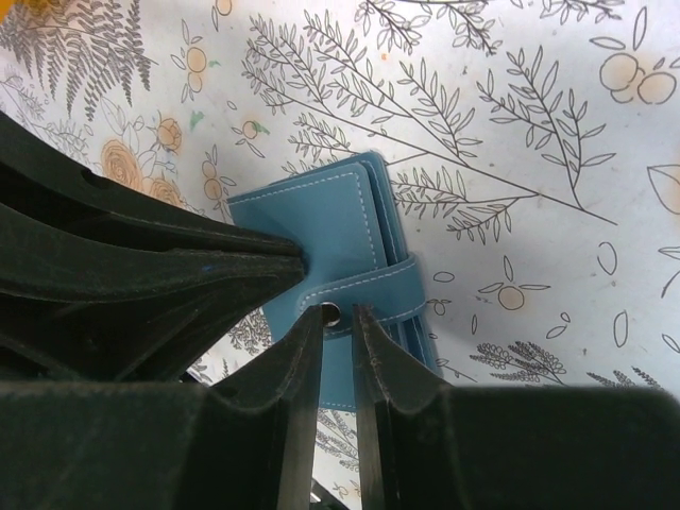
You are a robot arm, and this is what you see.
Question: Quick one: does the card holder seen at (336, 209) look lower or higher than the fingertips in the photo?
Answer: higher

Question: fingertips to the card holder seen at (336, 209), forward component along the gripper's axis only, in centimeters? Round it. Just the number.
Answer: 4

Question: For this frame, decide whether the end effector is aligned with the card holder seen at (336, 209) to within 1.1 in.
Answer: yes

